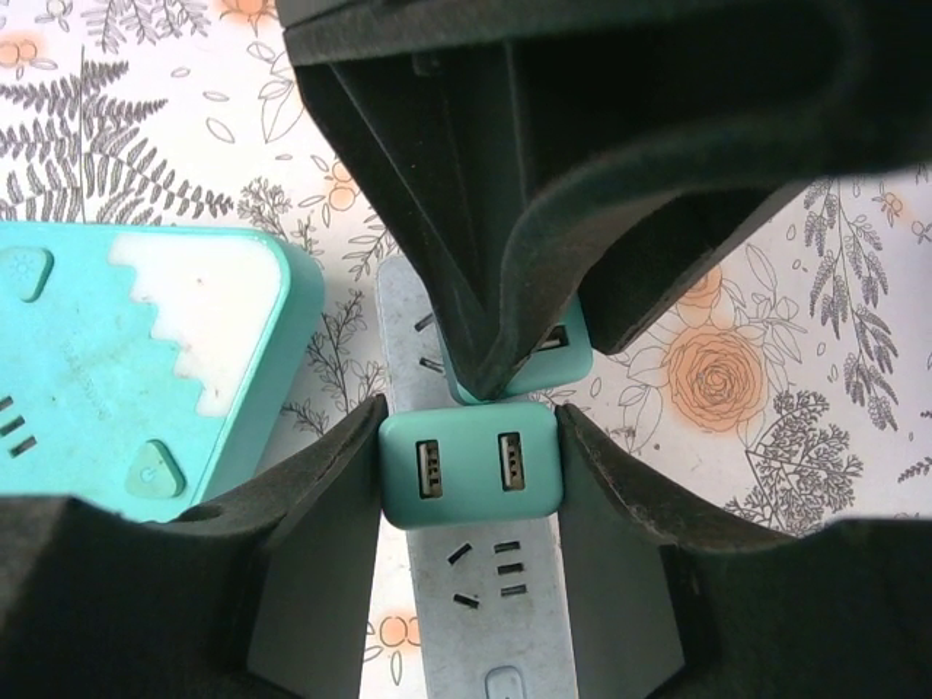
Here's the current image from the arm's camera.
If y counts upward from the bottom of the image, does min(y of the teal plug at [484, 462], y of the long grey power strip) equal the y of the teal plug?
No.
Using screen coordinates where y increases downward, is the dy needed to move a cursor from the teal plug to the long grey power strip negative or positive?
Positive.
